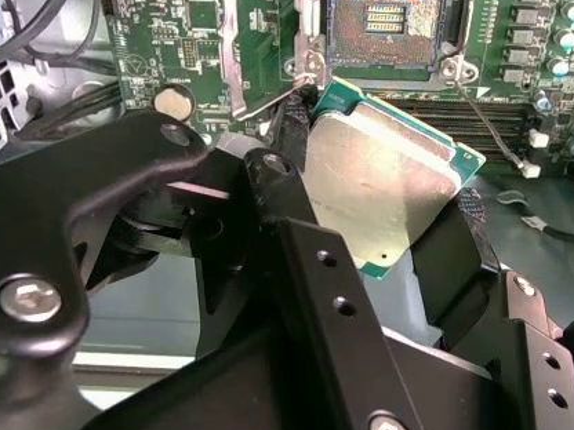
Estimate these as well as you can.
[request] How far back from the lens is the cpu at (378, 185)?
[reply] ~0.142m
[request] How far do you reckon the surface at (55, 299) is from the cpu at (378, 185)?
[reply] ~0.092m
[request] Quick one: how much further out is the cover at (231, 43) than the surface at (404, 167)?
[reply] ~0.145m
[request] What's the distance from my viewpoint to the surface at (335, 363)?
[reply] ~0.070m
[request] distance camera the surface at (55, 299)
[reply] ~0.068m
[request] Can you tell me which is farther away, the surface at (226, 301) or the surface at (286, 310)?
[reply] the surface at (226, 301)
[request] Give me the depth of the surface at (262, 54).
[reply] ~0.289m
